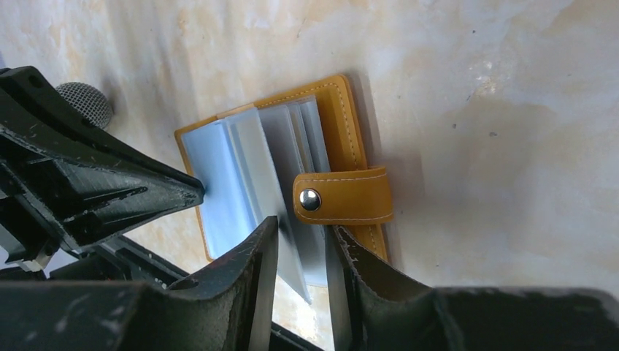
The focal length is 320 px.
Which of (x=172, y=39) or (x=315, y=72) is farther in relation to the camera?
(x=172, y=39)

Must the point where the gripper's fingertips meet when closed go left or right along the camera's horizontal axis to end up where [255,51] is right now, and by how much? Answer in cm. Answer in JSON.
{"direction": "left", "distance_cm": 2.4}

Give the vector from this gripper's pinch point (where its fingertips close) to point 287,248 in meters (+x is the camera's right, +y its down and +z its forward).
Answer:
(-0.007, 0.016, 0.015)

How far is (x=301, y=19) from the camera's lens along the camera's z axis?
0.14m

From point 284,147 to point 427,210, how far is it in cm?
7.1

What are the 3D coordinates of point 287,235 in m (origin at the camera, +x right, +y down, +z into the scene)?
(-0.011, 0.029, 0.161)

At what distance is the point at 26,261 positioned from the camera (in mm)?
175

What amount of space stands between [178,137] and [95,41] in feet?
0.48

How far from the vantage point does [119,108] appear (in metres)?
0.29

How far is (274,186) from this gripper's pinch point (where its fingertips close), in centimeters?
2.2

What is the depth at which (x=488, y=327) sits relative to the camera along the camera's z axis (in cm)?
3.1

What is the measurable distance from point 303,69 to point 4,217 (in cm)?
18.2

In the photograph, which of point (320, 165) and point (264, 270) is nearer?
point (264, 270)

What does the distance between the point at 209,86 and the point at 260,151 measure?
0.07m

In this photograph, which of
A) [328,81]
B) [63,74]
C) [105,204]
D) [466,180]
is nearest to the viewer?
[466,180]

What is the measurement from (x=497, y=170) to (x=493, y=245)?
2.9 cm

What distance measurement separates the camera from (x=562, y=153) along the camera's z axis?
3.76 inches

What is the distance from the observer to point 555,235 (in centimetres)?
10.3

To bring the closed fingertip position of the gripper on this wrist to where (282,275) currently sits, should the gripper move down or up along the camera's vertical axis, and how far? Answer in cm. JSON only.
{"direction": "down", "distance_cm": 3.5}

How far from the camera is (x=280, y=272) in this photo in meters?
0.18

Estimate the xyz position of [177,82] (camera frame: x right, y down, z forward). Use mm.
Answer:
(-93, -66, 220)

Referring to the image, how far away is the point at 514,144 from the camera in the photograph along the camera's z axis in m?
0.10

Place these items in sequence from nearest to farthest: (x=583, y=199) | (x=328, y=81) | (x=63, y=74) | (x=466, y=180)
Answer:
(x=583, y=199)
(x=466, y=180)
(x=328, y=81)
(x=63, y=74)

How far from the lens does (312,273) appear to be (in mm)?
167

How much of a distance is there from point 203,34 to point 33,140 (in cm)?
10.5

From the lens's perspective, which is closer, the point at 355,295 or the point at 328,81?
the point at 355,295

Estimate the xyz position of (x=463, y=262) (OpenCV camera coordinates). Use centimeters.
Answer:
(6.1, 3.4, 12.5)
